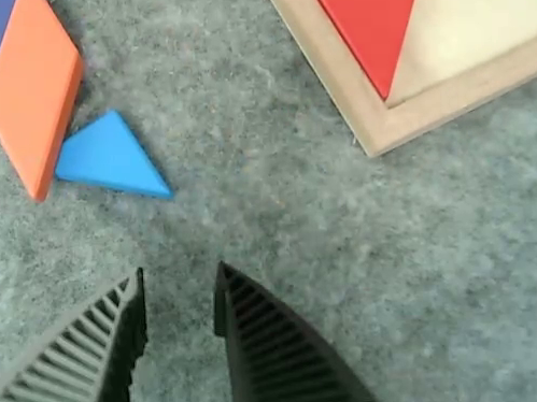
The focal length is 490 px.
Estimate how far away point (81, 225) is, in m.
0.155
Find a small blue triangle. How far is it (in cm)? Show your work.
Location: (108, 159)
Endpoints: (113, 188), (125, 122)
Size in pixels = sqrt((125 - 113)**2 + (188 - 122)**2) = 67 px
Actual size ~ 2.1 cm
Distance from the camera = focal length * actual size / size in pixels = 490 * 2.1 / 67 = 15.4 cm
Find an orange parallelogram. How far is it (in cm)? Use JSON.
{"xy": [30, 80], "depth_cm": 14.7}
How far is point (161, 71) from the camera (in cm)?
16.7
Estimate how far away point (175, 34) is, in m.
0.170
